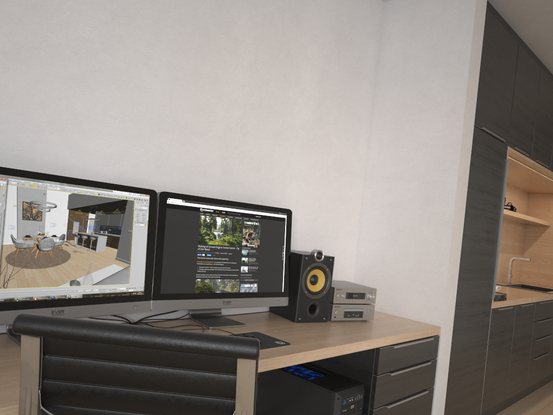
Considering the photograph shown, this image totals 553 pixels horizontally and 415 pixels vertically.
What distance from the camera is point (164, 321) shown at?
78.8 inches

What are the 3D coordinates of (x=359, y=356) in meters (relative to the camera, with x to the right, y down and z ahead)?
(0.39, 0.69, 2.23)

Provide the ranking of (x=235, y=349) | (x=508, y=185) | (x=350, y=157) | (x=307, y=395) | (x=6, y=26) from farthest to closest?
(x=508, y=185) > (x=350, y=157) > (x=307, y=395) > (x=6, y=26) > (x=235, y=349)

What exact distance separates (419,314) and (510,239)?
2972 mm

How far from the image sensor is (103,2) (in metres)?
1.75

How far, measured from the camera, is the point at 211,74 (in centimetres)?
212

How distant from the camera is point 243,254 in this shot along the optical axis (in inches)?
83.5

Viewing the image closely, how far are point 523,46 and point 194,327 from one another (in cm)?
305

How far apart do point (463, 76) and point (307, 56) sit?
0.88m

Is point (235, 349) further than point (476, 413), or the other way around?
point (476, 413)

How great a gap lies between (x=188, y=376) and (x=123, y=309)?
0.85m

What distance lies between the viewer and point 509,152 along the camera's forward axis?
10.8 ft

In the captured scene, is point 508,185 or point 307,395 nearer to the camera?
point 307,395

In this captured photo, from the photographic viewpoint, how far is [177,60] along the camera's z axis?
1991mm

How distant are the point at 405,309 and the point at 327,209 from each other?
0.73 metres

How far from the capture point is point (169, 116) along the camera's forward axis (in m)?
1.98

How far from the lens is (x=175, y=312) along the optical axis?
2063 mm

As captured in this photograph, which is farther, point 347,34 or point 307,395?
point 347,34

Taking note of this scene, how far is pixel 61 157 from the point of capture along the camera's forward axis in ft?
5.50

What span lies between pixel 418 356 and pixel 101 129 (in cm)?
185

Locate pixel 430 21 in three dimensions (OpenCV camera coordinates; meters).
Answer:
(0.91, -1.11, 2.85)

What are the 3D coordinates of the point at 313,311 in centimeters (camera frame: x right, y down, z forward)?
(18, 51, 235)

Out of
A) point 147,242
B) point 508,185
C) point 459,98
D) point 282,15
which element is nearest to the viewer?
point 147,242
